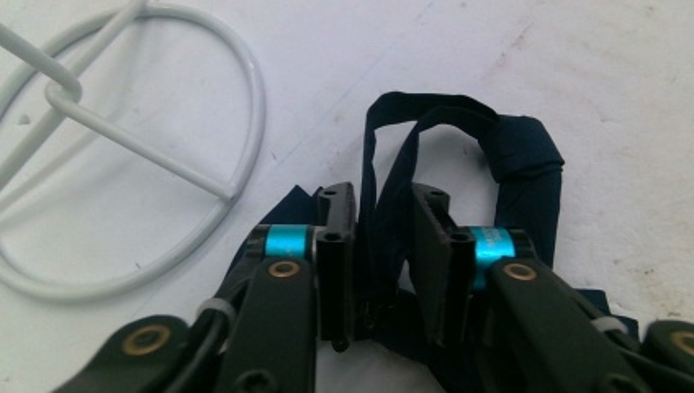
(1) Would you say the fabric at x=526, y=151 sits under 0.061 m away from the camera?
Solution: no
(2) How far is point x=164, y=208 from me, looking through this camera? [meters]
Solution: 0.140 m
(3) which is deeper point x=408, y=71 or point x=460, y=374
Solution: point x=408, y=71
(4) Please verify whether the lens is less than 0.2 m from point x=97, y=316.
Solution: yes
